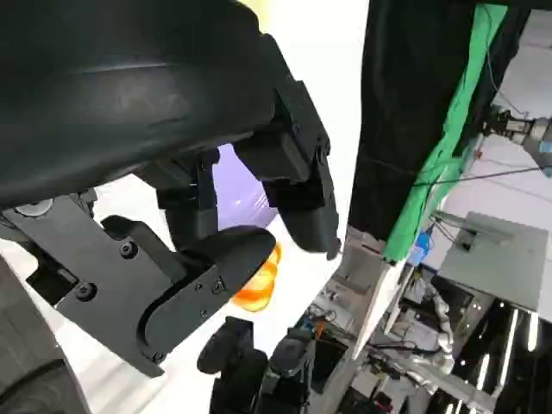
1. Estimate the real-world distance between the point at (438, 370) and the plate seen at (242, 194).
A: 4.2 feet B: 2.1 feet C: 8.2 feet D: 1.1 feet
C
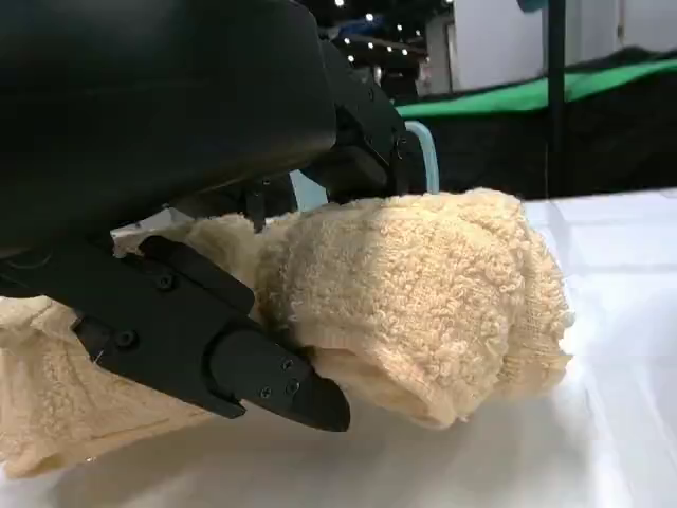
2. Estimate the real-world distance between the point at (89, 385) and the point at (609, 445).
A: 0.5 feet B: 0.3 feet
A
